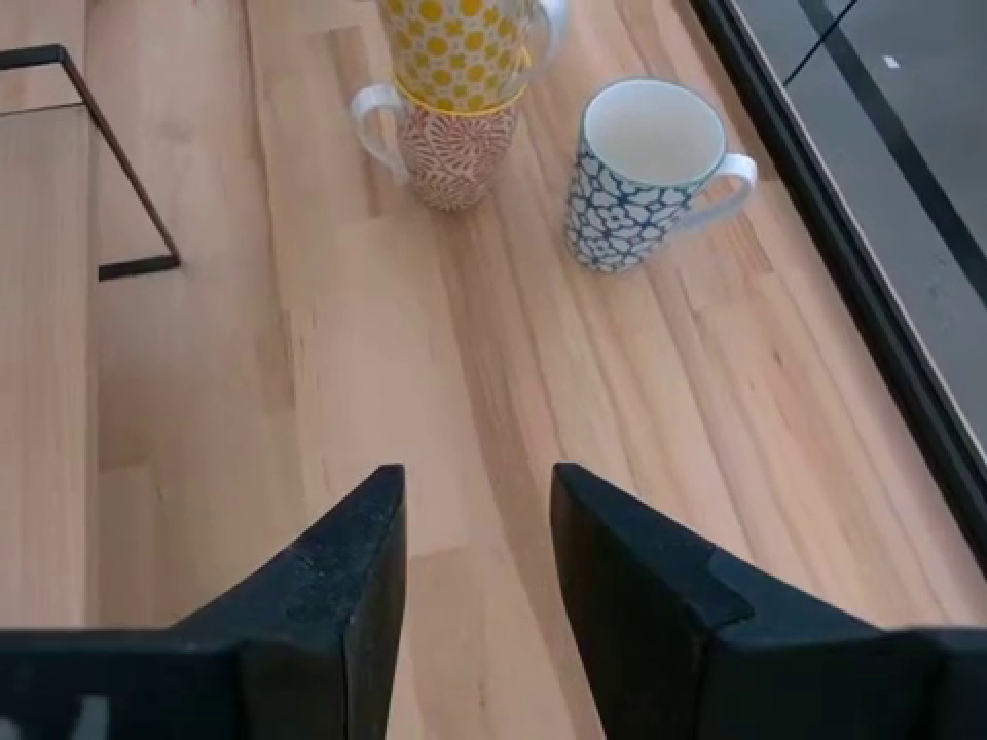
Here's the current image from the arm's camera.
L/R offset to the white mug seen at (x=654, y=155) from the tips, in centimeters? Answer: right by 13.2 centimeters
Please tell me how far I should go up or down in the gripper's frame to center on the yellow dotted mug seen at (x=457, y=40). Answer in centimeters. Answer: up by 9.9 centimeters
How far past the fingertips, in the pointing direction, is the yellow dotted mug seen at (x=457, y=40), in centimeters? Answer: 29.8 centimeters
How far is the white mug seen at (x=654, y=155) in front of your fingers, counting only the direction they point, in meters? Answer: 0.343 meters
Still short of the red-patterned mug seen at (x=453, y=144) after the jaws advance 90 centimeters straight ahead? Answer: no
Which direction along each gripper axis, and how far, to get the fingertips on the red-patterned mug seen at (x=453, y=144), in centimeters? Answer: right by 0.7 centimeters, up by 4.5 centimeters, forward by 35.2 centimeters
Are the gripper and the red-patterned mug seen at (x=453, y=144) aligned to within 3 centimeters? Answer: no
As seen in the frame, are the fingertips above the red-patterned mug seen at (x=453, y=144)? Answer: no
